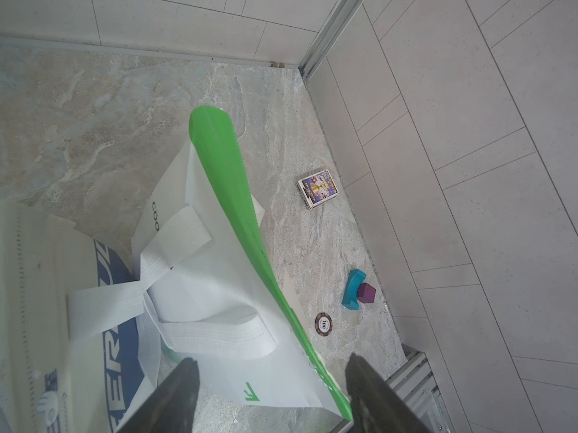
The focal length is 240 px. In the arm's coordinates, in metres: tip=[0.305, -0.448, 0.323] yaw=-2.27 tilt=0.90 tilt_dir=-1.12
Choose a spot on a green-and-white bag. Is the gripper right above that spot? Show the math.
Green-and-white bag: at (215, 292)
Going straight down, the gripper lands at: (222, 343)
Gap right in the picture ≈ -0.008 m
Gap up in the picture ≈ 0.030 m
Picture right, in the arm's axes = (cos(yaw), sin(yaw)) = (cos(-2.27), sin(-2.27)) = (-0.644, -0.765)
Picture up, in the arm's axes = (-sin(yaw), cos(yaw)) = (0.765, -0.644)
Move = gap right * picture right + gap up * picture up = -0.008 * (-0.644, -0.765) + 0.030 * (0.765, -0.644) = (0.028, -0.013) m
Target = tip + move = (0.305, -0.448) + (0.028, -0.013) = (0.333, -0.461) m
Length of the move = sqrt(0.028^2 + (-0.013)^2) = 0.031 m
Lined up (within 0.02 m)? 0.031 >= 0.02, so no
